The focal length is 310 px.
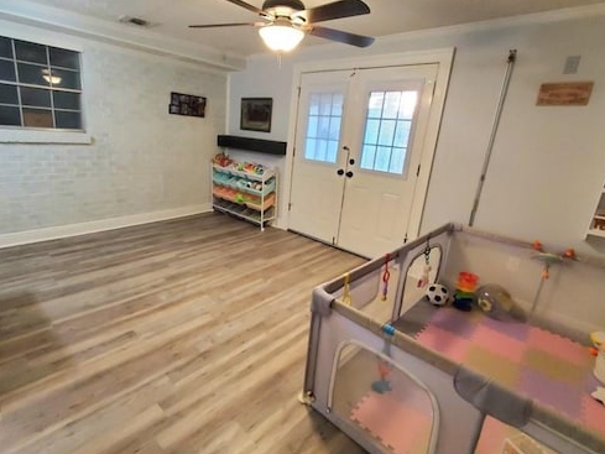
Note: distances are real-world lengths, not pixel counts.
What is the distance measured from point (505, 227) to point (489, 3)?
182 cm

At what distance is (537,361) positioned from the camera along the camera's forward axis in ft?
8.04

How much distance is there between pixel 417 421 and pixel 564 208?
6.88 feet

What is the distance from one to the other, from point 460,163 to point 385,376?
208 centimetres

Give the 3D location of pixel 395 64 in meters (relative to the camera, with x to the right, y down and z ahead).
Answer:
(0.94, -1.70, 3.26)

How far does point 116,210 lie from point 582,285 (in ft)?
16.4

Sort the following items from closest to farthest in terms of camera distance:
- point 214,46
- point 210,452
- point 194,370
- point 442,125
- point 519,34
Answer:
point 210,452
point 194,370
point 519,34
point 442,125
point 214,46

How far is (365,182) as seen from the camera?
3727 mm

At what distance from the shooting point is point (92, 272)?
2837 millimetres

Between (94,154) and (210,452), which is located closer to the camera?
(210,452)

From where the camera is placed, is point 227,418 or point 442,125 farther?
point 442,125

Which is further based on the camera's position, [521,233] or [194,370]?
[521,233]

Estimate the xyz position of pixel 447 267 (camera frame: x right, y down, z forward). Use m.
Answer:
(1.42, 0.40, 3.29)

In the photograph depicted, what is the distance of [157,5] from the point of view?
2513 mm

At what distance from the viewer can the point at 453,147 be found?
10.1ft

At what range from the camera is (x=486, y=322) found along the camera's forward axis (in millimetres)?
2846

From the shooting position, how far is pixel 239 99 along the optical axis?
15.5ft

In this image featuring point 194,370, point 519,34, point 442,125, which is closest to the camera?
point 194,370

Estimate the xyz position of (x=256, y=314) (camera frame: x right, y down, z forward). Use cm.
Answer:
(-40, 72, 254)

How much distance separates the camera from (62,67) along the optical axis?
3.21 m

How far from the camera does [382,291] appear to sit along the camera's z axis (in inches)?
93.9

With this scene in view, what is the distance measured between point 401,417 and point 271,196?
10.7ft

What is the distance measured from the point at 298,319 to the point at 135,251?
83.5 inches
